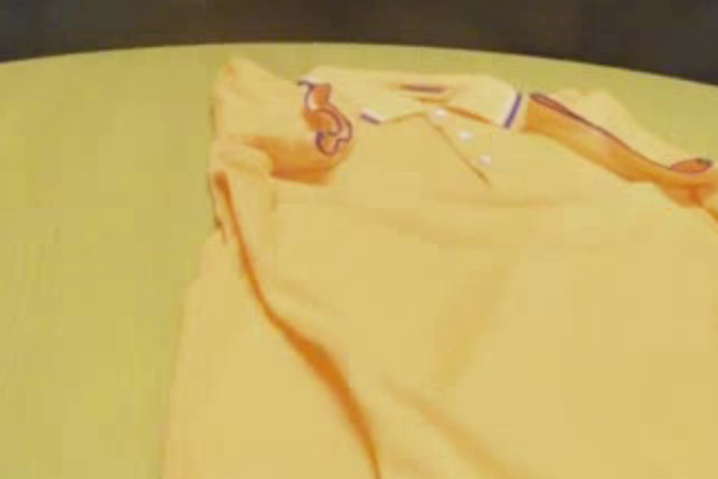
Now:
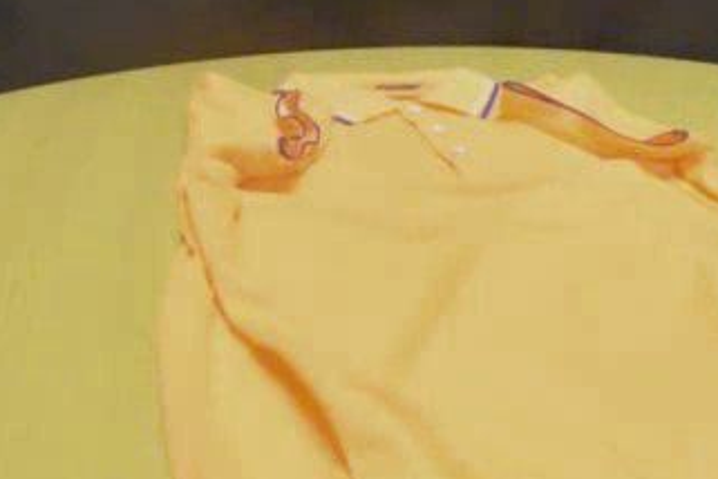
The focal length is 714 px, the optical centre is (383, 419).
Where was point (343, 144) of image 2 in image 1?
[371, 142]
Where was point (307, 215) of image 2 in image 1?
[342, 212]
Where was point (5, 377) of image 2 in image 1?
[32, 357]
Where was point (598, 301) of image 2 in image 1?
[626, 322]
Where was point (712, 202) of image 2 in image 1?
out of view
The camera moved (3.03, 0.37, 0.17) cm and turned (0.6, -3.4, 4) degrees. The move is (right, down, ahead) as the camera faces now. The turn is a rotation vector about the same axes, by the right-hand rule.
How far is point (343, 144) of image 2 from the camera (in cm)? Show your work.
Match in image 1: (371, 142)
Lens distortion: too large to triangulate
Depth ≈ 44.3 cm
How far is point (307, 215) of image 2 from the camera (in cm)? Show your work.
Match in image 1: (342, 212)
Lens distortion: too large to triangulate
Depth ≈ 36.0 cm
